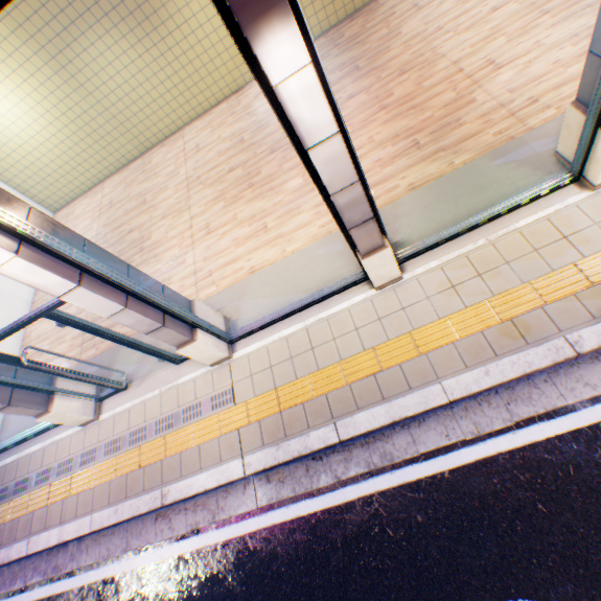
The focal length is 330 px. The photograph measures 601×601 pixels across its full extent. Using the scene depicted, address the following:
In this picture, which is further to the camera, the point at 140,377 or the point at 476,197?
the point at 140,377

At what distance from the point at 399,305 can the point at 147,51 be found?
8476 mm

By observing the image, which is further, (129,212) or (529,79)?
(129,212)

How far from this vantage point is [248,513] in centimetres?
448

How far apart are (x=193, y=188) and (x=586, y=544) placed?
8.62 m

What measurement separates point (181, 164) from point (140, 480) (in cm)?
725

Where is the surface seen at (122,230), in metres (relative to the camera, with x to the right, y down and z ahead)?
(-4.54, -1.81, 8.54)

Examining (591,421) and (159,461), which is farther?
(159,461)

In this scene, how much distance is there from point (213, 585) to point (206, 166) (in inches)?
313

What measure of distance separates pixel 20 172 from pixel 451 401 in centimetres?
1212

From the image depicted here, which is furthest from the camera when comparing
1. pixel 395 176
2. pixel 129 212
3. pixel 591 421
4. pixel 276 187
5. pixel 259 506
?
pixel 129 212

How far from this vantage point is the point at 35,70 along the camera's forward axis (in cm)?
763

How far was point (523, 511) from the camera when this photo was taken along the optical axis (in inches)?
132

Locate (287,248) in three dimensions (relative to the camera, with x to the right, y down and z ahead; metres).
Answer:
(-0.22, -0.93, 5.86)

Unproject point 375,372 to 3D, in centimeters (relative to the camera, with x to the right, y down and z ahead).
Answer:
(97, 91, 430)

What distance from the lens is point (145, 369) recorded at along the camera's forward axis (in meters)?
6.10

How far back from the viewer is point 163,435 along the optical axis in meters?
5.33

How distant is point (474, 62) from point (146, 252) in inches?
298

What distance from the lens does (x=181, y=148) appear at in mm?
9064

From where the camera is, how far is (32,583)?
548 centimetres

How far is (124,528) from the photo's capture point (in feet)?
16.9

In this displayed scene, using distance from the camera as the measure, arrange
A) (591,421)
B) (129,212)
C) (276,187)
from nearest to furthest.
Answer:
(591,421) → (276,187) → (129,212)

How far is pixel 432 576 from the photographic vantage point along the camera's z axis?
11.3 feet
